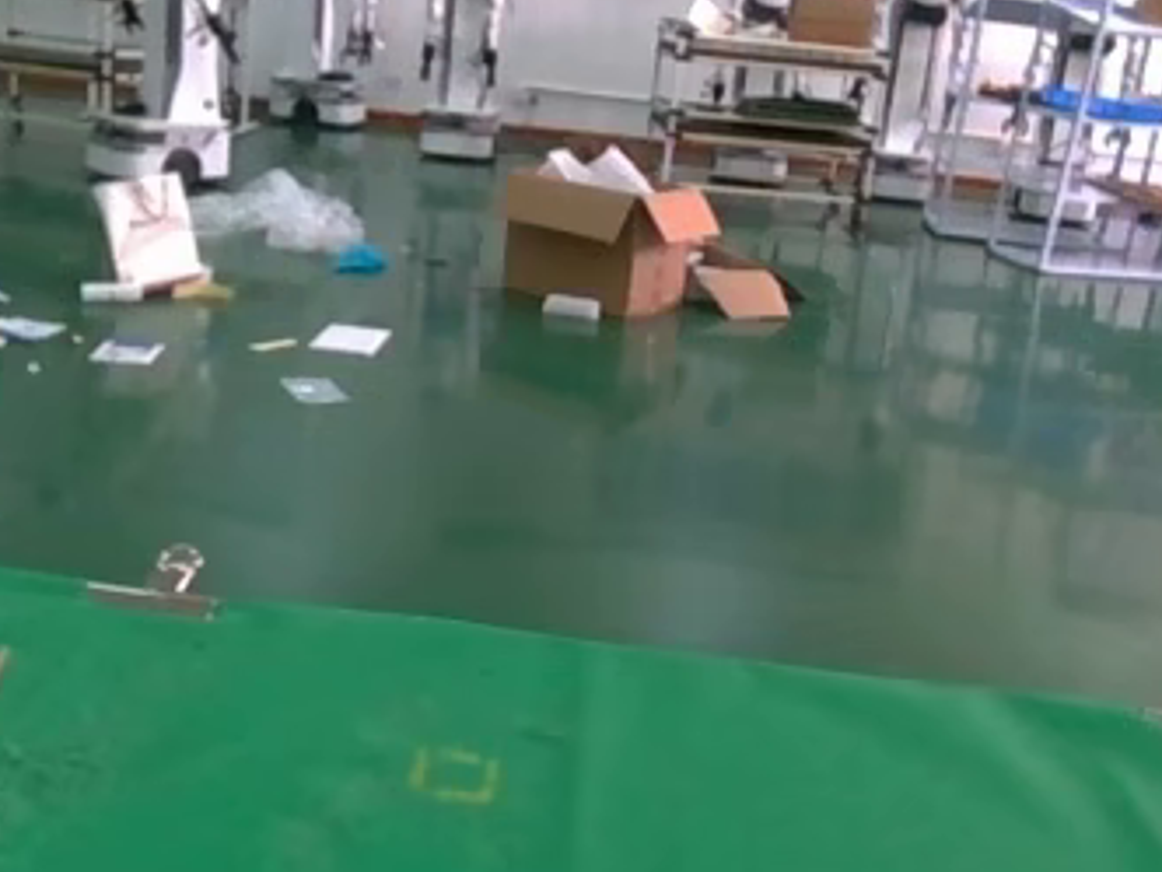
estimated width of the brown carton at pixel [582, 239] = 1.2 ft
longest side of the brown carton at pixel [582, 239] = 1.9 ft
